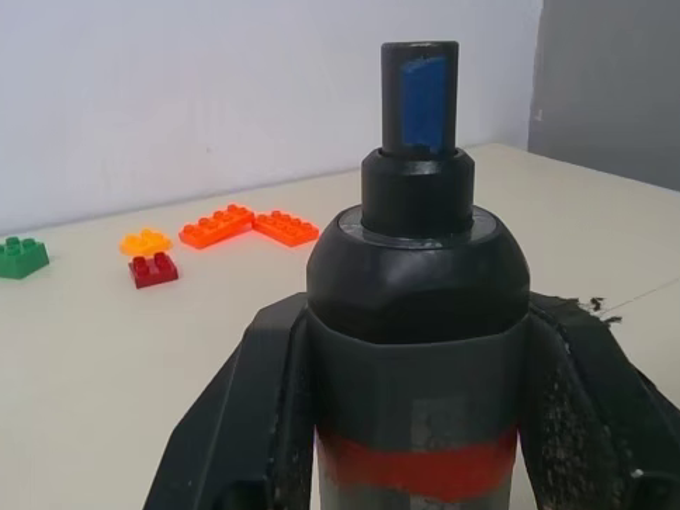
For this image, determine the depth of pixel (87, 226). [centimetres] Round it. Approx. 55 centimeters.
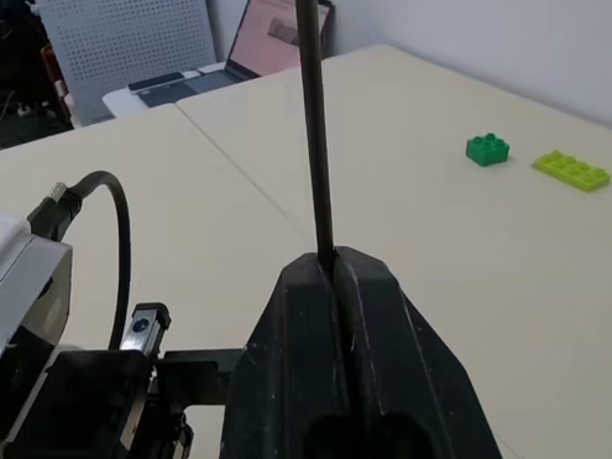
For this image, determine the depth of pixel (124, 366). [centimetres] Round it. Approx. 15 centimeters.
